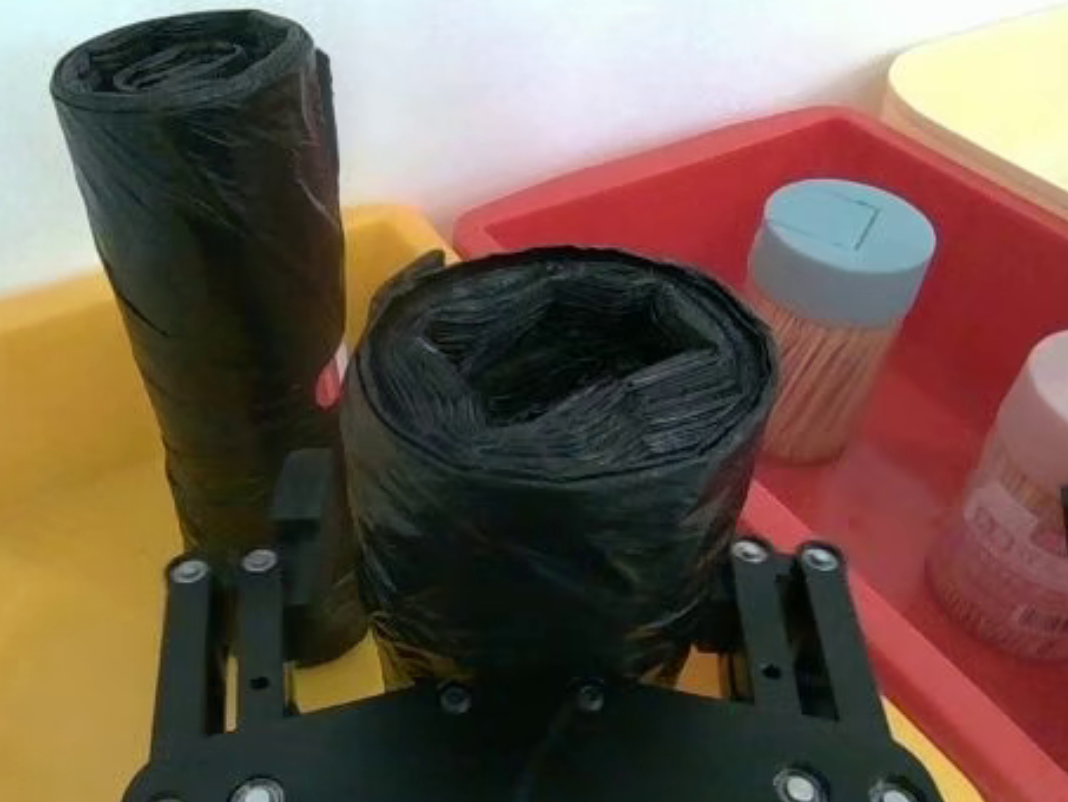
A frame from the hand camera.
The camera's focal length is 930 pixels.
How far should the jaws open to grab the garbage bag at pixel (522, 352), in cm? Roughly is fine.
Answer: roughly 5 cm
